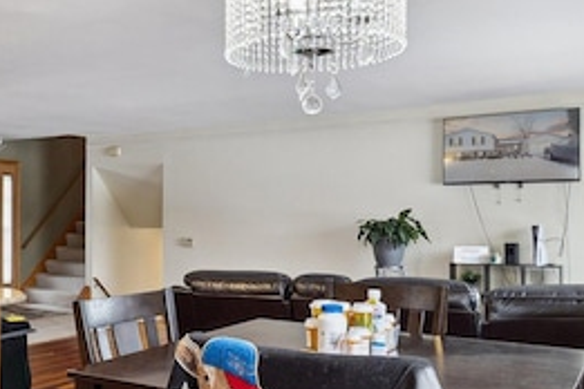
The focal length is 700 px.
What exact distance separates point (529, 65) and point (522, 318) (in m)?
2.52

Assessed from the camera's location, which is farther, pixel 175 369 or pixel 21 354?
pixel 21 354

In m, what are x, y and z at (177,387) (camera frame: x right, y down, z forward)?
(-0.20, 0.34, 1.22)

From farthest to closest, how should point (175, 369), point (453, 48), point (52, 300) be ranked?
point (52, 300) → point (453, 48) → point (175, 369)

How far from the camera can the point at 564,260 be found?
6571mm

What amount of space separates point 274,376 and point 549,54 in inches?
169

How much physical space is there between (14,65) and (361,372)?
408 centimetres

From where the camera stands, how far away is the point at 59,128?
7679 millimetres

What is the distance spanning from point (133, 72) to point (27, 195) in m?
5.27

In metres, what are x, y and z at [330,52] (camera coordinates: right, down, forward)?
(0.11, -0.47, 2.44)

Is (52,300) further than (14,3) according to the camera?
Yes

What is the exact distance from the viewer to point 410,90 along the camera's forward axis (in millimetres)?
6069

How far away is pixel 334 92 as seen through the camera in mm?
2588

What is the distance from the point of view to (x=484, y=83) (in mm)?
5905

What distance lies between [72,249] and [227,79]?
528 cm

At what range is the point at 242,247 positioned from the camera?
25.7 feet

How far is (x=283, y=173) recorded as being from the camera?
25.1 ft

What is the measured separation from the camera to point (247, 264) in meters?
7.80

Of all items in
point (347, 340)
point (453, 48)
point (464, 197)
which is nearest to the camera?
point (347, 340)

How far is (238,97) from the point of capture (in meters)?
6.14

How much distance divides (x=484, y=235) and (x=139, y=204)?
170 inches

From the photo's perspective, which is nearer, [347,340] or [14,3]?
[347,340]

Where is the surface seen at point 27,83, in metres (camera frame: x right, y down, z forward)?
(-2.03, -0.86, 5.13)
